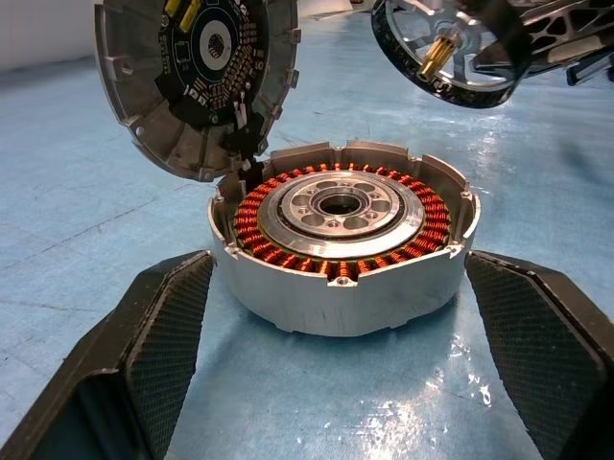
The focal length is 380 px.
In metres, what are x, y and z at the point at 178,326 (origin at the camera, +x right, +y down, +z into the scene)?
(-0.027, 0.020, 0.080)

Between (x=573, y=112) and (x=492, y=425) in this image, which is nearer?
(x=492, y=425)

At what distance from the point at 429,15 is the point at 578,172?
13.0 centimetres

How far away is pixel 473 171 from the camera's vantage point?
0.222m

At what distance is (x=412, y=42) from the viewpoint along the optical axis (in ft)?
0.568

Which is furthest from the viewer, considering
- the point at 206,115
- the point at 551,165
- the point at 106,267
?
the point at 551,165

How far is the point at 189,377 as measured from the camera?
90mm

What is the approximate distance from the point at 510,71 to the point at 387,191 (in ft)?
0.269

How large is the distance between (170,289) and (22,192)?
20.2cm

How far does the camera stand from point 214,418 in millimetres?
102

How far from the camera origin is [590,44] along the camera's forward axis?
0.521 ft

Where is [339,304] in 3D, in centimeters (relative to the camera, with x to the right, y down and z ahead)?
(0.8, 2.0, 10.4)

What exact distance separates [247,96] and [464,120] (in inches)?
8.30

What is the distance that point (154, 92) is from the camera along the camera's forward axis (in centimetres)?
11.1

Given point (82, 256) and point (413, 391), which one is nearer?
point (413, 391)

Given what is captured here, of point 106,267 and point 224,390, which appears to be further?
point 106,267

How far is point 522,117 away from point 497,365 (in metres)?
0.274

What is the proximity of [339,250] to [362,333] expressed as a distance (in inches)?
1.02

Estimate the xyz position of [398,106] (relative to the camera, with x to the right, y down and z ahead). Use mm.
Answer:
(79, -110, 331)

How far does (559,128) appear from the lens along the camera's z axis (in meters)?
0.277

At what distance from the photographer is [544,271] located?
0.078 m

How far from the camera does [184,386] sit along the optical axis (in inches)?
3.41

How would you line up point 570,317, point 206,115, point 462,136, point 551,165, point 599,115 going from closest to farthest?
point 570,317
point 206,115
point 551,165
point 462,136
point 599,115
